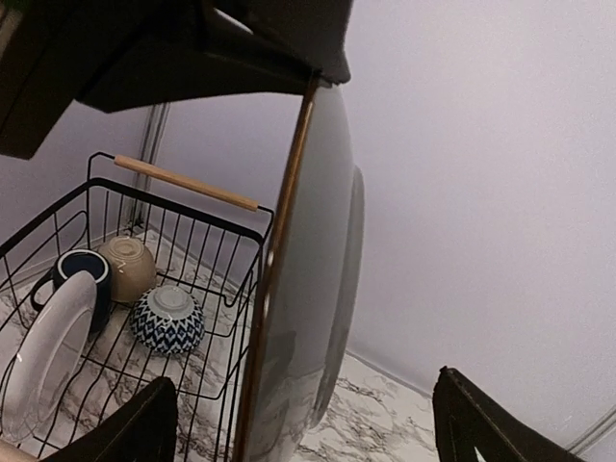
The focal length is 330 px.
**I wonder if the pale plate at pixel (48, 356) is further away from the camera than the blue patterned bowl at pixel (166, 318). Reply YES or NO.**
NO

**I wonder if the cream bowl at pixel (130, 265) is further away from the camera than the spot at pixel (448, 320). Reply YES or NO.**
NO

**I wonder if the spot at pixel (61, 436) is further away from the camera than the spot at pixel (115, 328). Reply YES or NO.**
NO

**I wonder if the spot at pixel (190, 278) is further away from the camera than the spot at pixel (500, 304). Reply YES or NO.**
YES

**I wonder if the spot at pixel (140, 365) is further away from the camera than the spot at pixel (426, 341). Reply YES or NO.**
NO

**how far between the spot at pixel (140, 365) and the cream bowl at pixel (130, 265)**
Around 14.8 centimeters

